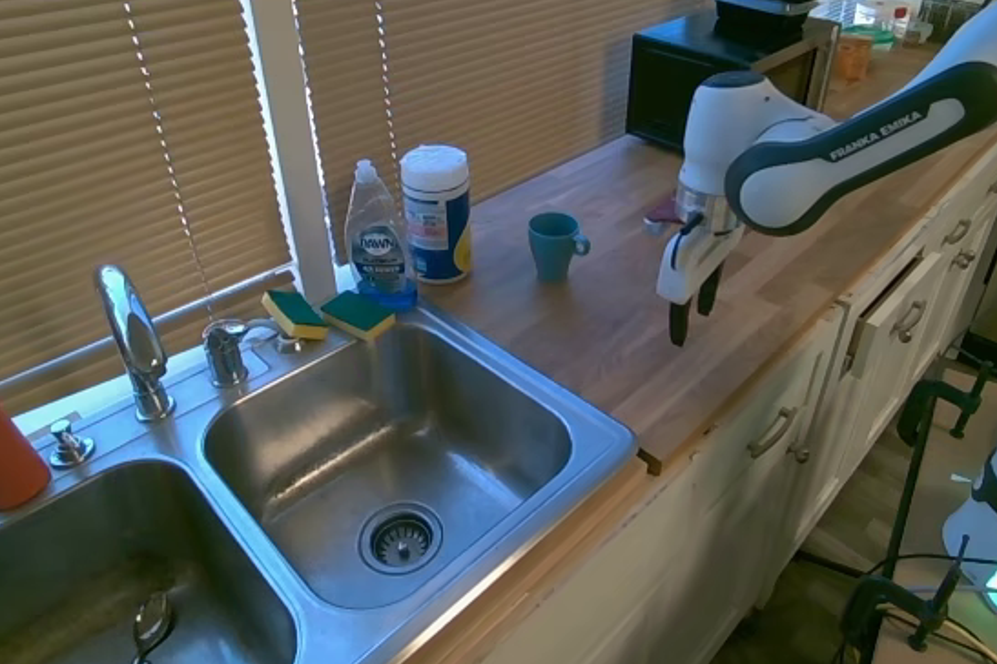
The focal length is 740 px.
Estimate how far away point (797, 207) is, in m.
0.721
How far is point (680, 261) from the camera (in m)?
0.853
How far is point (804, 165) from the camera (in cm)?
70.8
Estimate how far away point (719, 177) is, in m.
0.845
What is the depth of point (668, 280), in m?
0.869
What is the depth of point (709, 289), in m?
1.005
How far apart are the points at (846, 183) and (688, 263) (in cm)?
20.5
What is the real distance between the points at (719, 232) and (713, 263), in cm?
5.3
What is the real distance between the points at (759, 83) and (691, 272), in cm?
22.7
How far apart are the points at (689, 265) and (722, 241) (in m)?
0.104
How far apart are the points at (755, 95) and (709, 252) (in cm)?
20.3
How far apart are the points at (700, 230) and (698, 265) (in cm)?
4.2
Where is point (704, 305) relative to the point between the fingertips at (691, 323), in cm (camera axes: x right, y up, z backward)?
2.4, 2.3, -2.3
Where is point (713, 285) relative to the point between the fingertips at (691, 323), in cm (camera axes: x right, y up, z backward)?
3.0, 5.2, -0.1
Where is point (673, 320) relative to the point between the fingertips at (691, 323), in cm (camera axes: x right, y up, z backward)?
-3.7, 1.1, 5.3
